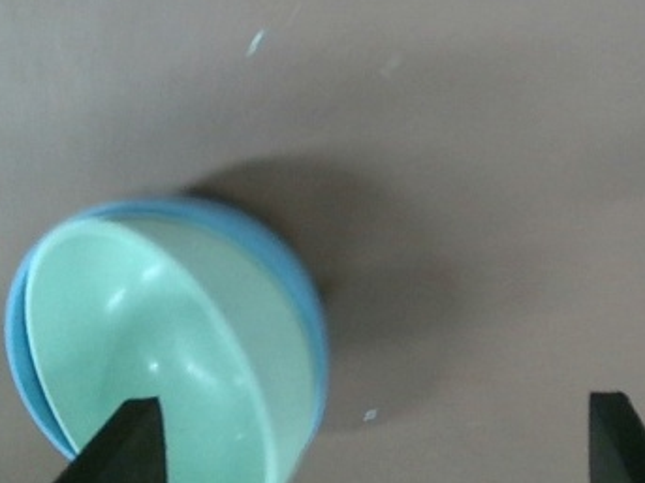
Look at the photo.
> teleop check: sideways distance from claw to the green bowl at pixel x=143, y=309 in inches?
Left 4 inches
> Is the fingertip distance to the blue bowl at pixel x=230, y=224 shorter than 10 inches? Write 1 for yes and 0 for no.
1
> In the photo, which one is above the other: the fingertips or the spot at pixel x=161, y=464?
The fingertips
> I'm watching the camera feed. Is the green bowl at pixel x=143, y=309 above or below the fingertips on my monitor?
Above
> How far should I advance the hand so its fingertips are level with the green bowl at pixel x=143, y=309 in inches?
6 inches
